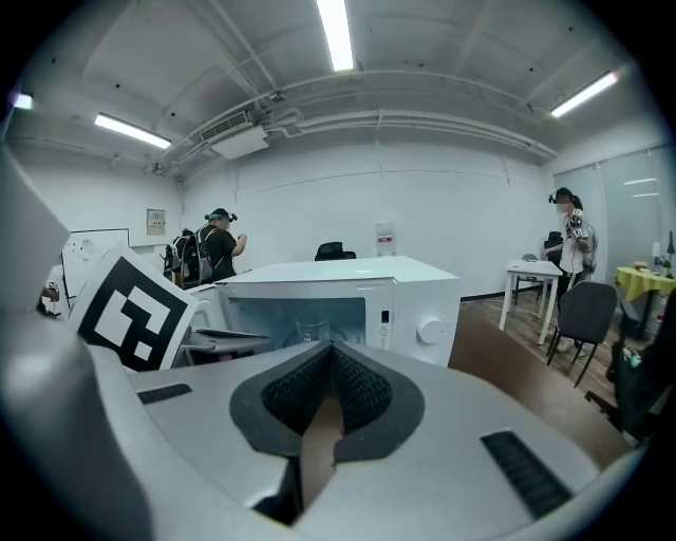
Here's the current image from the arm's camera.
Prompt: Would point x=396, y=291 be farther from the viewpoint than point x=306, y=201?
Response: no

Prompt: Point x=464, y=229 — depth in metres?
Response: 2.05 m

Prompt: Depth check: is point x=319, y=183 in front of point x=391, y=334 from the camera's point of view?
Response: no

